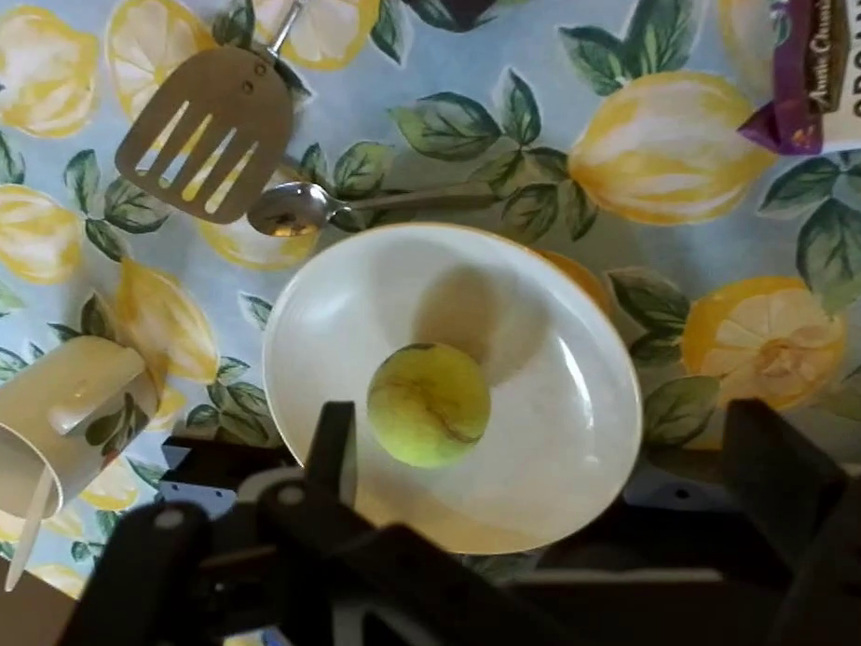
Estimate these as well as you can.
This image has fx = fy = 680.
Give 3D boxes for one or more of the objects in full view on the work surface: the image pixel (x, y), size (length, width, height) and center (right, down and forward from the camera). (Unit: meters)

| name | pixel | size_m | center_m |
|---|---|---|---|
| metal spoon | [292, 209] | [0.125, 0.026, 0.022] | [-0.032, -0.059, 0.356] |

